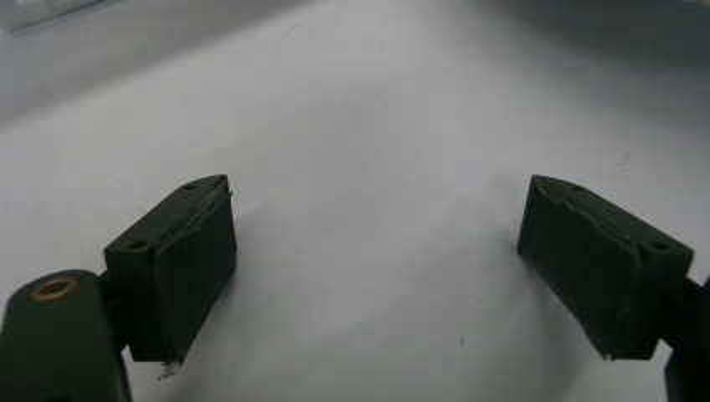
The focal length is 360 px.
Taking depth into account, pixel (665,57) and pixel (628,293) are 5 in apart.
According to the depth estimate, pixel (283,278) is 4 in from the camera.
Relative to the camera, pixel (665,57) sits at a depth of 6 in.
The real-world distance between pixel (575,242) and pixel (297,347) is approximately 3 in.
